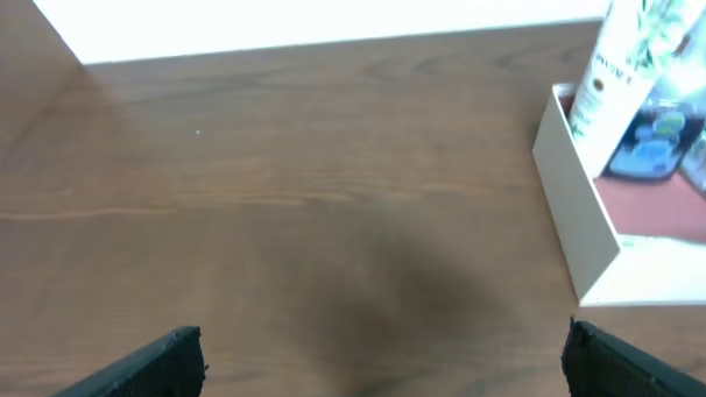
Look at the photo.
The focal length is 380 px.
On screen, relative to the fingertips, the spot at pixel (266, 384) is lower.
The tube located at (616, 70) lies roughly 0.31 meters from the fingertips.
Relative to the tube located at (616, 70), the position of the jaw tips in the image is lower.
